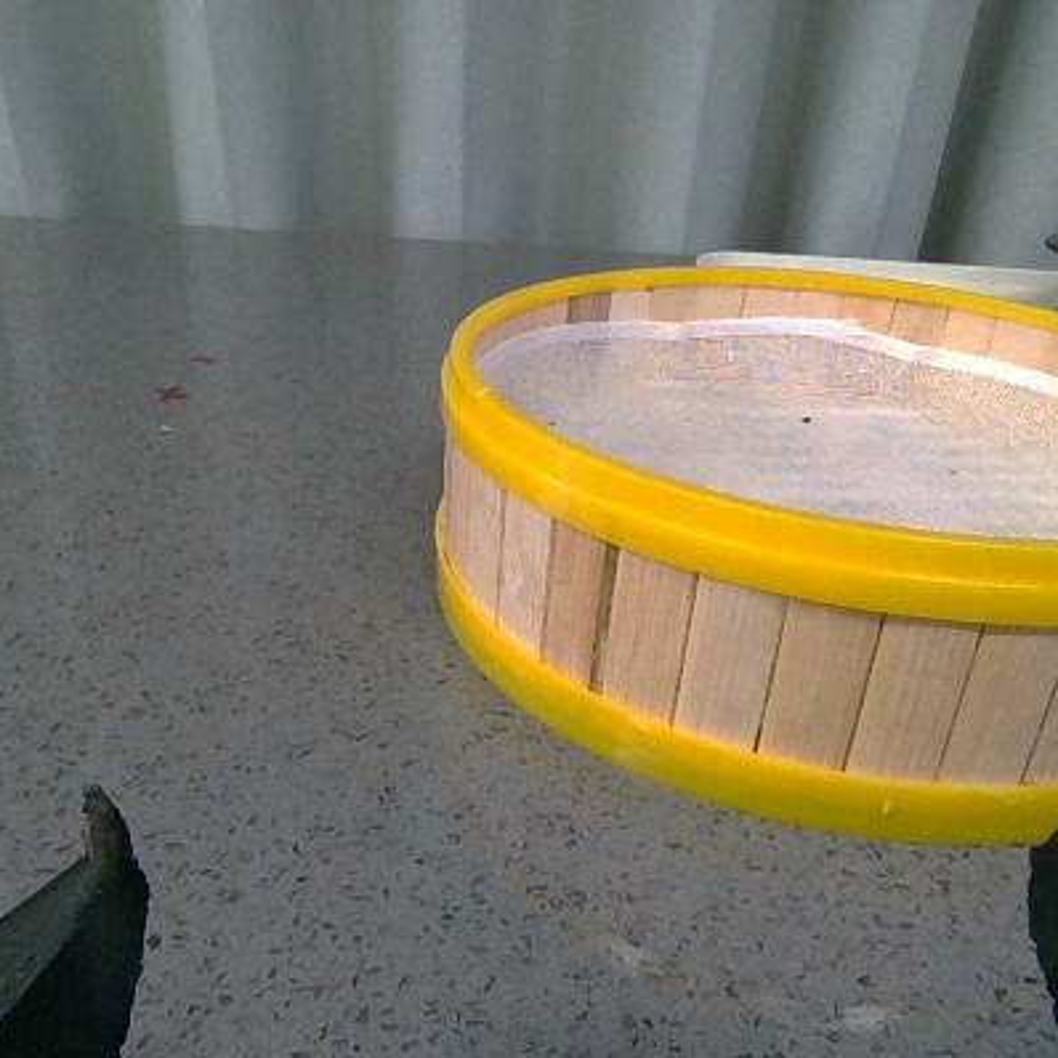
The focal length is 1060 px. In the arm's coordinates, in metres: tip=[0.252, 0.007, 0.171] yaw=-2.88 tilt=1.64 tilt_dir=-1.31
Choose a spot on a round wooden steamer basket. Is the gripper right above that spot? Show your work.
Round wooden steamer basket: at (846, 676)
Going straight down, the gripper lands: below the picture
Offset right in the picture ≈ 0.061 m
Offset up in the picture ≈ 0.097 m
Picture right, in the arm's axes = (cos(yaw), sin(yaw)) = (cos(-2.88), sin(-2.88)) = (-0.966, -0.259)
Picture up, in the arm's axes = (-sin(yaw), cos(yaw)) = (0.259, -0.966)
Move = offset right × picture right + offset up × picture up = 0.061 × (-0.966, -0.259) + 0.097 × (0.259, -0.966) = (-0.034, -0.110) m
New position = tip + move = (0.252, 0.007) + (-0.034, -0.110) = (0.218, -0.103) m
Distance to move = √((-0.034)² + (-0.110)²) = 0.115 m
Lined up (within 0.02 m)? 0.115 ≥ 0.02, so no
